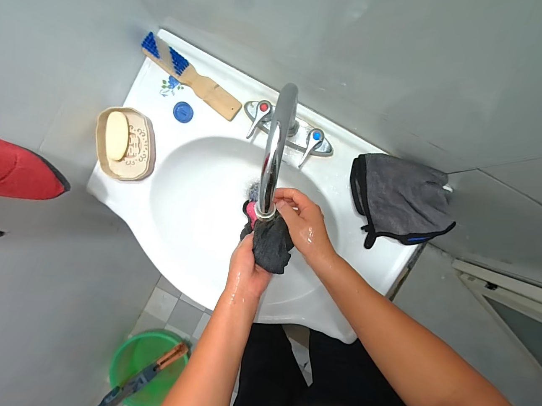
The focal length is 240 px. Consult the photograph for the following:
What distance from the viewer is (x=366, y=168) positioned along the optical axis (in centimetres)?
41.8

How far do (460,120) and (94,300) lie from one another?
1366mm

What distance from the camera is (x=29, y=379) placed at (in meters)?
0.839

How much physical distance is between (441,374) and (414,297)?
1079mm

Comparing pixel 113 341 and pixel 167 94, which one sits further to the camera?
pixel 113 341

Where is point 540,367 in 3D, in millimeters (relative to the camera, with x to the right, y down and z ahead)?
(1196, 729, 1060)

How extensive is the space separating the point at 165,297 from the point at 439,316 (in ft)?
4.587

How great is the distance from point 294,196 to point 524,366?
5.094 feet

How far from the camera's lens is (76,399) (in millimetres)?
1046

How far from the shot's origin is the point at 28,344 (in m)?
0.808

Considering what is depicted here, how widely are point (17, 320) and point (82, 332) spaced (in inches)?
12.10

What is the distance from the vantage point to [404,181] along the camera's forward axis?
1.328 feet

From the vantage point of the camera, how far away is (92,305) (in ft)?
3.321

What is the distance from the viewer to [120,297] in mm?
1127

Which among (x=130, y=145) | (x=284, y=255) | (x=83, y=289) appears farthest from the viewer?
(x=83, y=289)

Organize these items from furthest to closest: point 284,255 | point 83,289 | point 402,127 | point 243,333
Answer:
point 83,289 > point 402,127 > point 284,255 > point 243,333

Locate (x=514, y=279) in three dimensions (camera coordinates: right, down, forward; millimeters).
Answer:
(898, 283, 880)

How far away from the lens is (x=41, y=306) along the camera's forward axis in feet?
2.654

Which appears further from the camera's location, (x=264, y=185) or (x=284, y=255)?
(x=284, y=255)

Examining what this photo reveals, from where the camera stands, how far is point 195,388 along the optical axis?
29.8 centimetres

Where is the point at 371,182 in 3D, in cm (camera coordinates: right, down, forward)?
(17.5, -3.5, 41.5)

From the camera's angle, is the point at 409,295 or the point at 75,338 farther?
the point at 409,295

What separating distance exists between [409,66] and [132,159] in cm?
60.2
